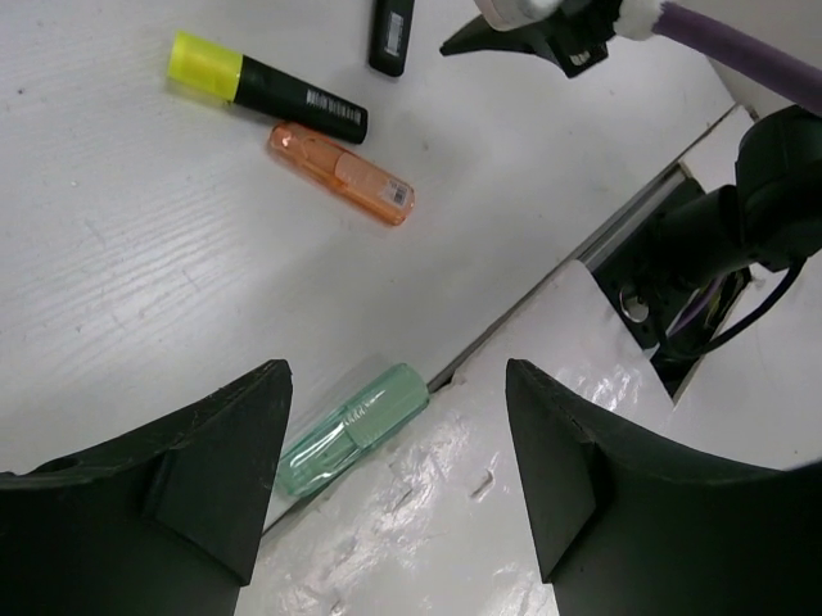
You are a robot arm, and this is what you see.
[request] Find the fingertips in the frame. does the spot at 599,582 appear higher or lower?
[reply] lower
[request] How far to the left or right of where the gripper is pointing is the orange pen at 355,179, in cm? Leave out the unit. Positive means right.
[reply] -2.6
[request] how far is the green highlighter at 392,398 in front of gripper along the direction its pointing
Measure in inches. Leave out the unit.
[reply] 1.7
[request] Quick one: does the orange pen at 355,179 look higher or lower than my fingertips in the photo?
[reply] higher
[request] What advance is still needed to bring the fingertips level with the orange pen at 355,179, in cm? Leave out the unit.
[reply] 14.8
